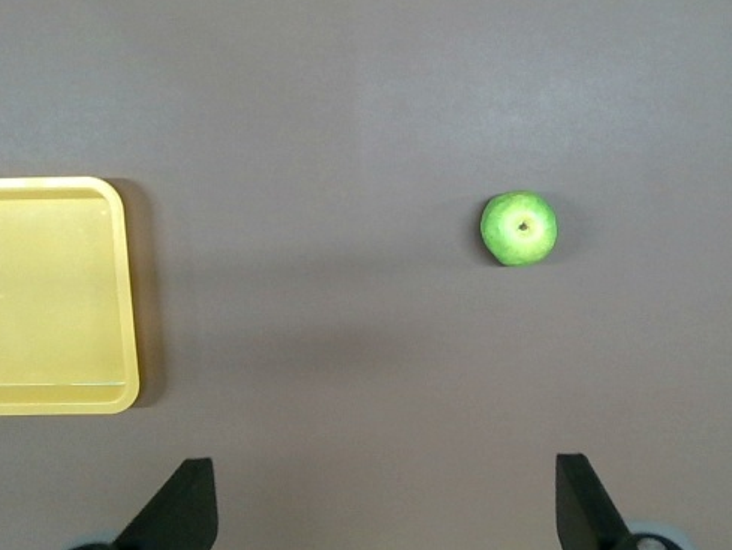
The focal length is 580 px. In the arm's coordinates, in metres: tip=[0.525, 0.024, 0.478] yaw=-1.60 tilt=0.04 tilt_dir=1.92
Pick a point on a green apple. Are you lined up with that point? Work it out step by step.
Green apple: at (518, 222)
Where the gripper would land: (427, 252)
Error right in the image ≈ 0.091 m
Error up in the image ≈ 0.037 m
Image right, in the arm's axes = (cos(yaw), sin(yaw)) = (cos(-1.60), sin(-1.60)) = (-0.029, -1.000)
Image up, in the arm's axes = (-sin(yaw), cos(yaw)) = (1.000, -0.029)
Move = error right × image right + error up × image up = 0.091 × (-0.029, -1.000) + 0.037 × (1.000, -0.029) = (0.034, -0.092) m
Goal = tip + move = (0.525, 0.024) + (0.034, -0.092) = (0.559, -0.068) m
Length of the move = √(0.034² + (-0.092)²) = 0.098 m
Lined up (within 0.02 m)? 0.098 ≥ 0.02, so no
